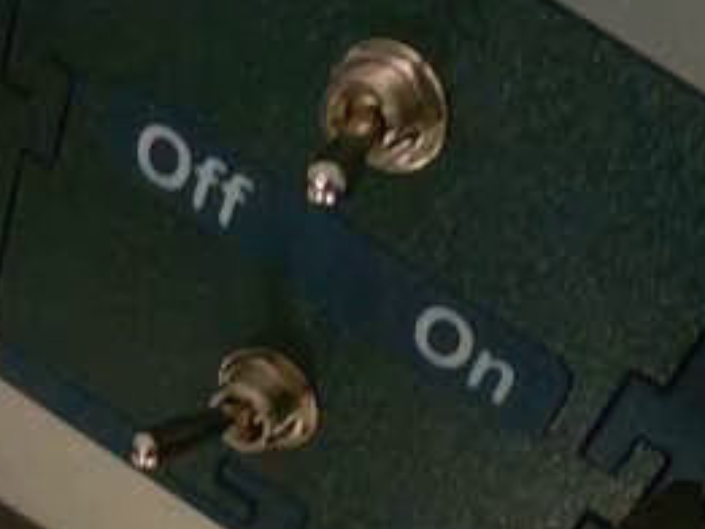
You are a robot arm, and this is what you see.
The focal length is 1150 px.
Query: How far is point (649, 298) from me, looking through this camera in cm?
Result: 14.2
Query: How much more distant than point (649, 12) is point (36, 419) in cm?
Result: 22.1
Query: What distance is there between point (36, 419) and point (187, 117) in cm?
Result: 20.3
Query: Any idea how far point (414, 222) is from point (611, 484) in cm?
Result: 4.5
